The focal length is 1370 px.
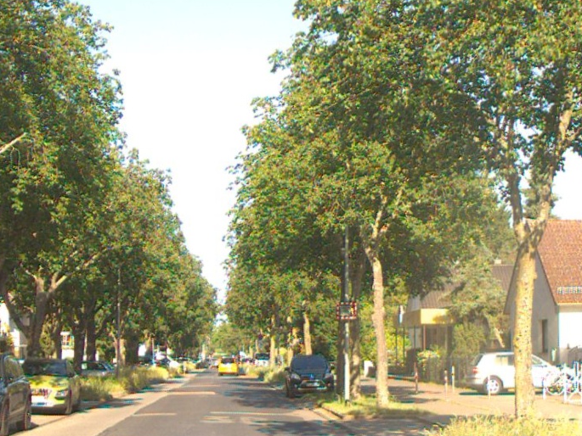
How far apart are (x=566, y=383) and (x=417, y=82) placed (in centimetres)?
2171

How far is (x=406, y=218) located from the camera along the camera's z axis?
42160 mm

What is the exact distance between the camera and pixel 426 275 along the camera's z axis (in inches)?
2100

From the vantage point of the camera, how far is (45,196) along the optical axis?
34.4m

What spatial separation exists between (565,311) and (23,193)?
86.8 feet

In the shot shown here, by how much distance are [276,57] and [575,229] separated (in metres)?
23.2

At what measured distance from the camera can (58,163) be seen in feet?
112

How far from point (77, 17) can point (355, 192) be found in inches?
370

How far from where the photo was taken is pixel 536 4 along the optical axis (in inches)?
658

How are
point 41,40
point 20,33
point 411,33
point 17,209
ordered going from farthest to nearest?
point 20,33
point 17,209
point 41,40
point 411,33

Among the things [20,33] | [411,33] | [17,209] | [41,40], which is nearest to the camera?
[411,33]

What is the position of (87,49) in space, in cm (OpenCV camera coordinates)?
(-438, -345, 2984)

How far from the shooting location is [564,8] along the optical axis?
1692cm

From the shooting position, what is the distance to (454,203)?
119ft

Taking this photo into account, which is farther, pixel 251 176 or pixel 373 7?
pixel 251 176

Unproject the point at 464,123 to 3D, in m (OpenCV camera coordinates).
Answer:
(2.33, -1.20, 18.58)

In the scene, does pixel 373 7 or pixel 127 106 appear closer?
pixel 373 7

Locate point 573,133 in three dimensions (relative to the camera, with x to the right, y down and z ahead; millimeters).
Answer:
(4000, -1131, 19585)

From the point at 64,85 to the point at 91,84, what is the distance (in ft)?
12.4

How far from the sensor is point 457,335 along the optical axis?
211ft

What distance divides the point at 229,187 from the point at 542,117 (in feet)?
84.8

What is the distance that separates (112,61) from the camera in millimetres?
31947

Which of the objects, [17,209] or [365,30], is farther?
[17,209]
